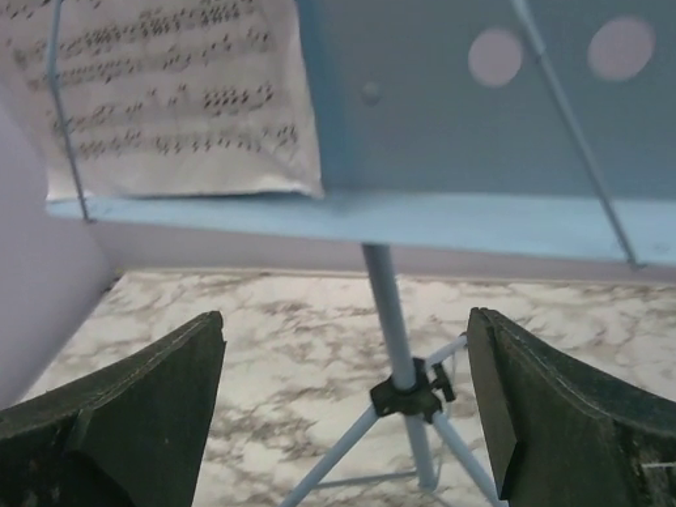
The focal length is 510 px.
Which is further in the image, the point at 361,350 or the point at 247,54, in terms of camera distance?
the point at 361,350

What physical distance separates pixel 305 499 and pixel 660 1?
61.5 centimetres

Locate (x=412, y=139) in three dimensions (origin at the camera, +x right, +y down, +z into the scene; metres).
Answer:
(0.032, -0.049, 0.218)

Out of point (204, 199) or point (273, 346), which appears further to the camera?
point (273, 346)

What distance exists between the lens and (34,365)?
93.7 centimetres

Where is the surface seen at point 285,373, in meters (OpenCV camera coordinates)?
(-0.078, 0.180, 0.777)

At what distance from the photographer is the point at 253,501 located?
2.078 feet

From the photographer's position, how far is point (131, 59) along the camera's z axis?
26.3 centimetres

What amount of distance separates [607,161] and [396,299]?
198 millimetres

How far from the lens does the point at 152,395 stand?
0.100 meters

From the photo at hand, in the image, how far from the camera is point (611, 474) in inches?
2.50

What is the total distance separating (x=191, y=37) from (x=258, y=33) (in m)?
0.041

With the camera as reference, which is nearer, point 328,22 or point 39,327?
point 328,22

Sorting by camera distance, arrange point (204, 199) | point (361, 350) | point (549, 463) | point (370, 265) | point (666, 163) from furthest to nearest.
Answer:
point (361, 350)
point (370, 265)
point (204, 199)
point (666, 163)
point (549, 463)

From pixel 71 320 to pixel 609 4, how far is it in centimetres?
106.3

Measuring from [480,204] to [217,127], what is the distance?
13.5 centimetres

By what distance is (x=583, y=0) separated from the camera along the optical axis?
164 mm

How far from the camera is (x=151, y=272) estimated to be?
105.2 centimetres

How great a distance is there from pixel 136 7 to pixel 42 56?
7.8 cm

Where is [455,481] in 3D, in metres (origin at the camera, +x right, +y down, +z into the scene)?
(0.139, 0.270, 0.594)

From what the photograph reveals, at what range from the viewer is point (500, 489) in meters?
0.116

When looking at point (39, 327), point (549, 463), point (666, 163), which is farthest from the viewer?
point (39, 327)

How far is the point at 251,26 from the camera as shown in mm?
218
